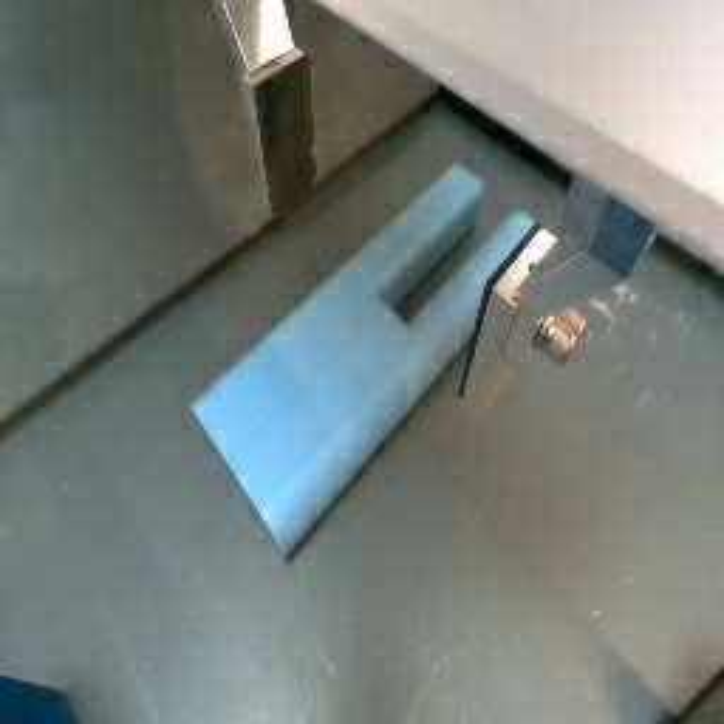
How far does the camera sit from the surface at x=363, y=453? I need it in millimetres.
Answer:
I'd estimate 155mm.
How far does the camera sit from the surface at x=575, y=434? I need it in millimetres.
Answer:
I'd estimate 172mm.
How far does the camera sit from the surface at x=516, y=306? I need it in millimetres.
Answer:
I'd estimate 109mm.
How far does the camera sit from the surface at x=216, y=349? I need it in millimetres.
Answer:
I'd estimate 191mm.
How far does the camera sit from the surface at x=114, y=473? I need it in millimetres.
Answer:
I'd estimate 166mm.
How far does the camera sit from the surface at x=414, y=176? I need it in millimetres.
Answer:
I'd estimate 241mm.
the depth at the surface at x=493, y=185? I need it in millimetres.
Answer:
It's 238mm away.
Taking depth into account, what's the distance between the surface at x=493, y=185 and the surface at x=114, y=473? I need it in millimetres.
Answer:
209mm or so.
